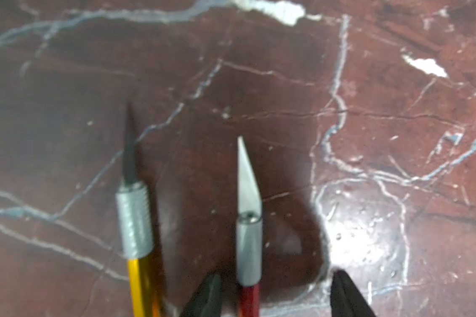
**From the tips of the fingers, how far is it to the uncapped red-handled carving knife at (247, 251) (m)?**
0.016

